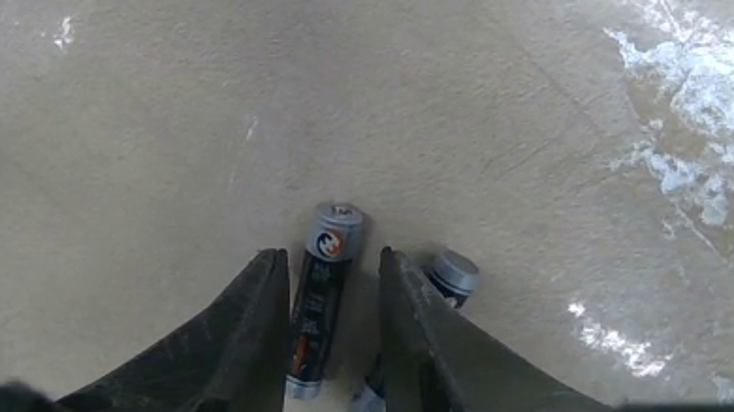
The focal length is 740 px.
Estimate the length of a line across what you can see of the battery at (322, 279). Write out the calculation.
Physical size ≈ 4.5 cm
Edges: (288, 396), (345, 203)
Size in the image = sqrt((345 - 288)^2 + (396 - 203)^2) = 201 px
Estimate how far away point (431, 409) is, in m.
0.077
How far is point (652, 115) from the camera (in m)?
0.140
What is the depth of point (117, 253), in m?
0.164
